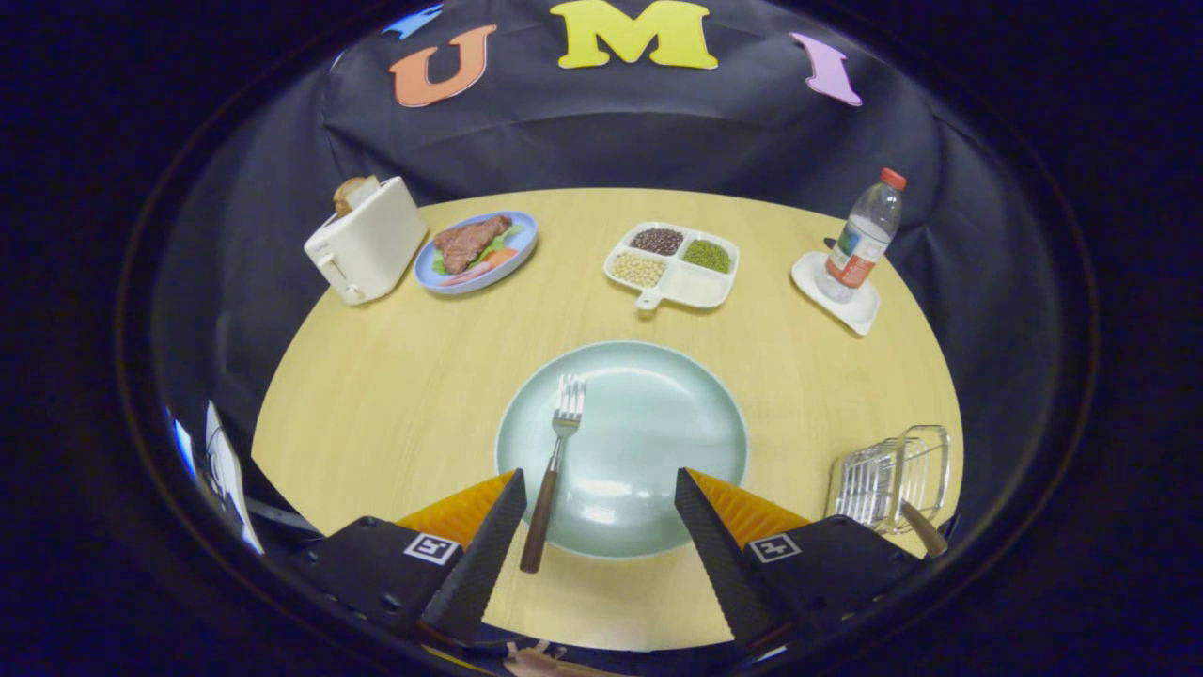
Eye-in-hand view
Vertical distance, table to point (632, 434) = 0 cm
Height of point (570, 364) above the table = 2 cm
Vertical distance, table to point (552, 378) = 2 cm
